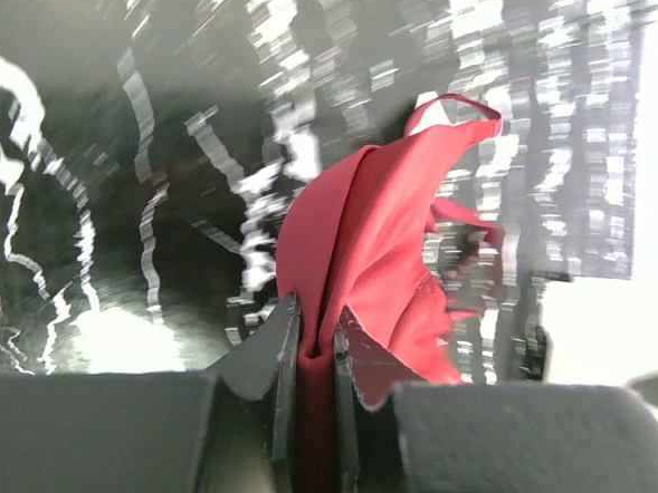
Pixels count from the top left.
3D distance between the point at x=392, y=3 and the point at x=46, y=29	21.0cm
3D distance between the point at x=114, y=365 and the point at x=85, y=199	7.9cm
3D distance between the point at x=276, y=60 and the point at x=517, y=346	36.4cm
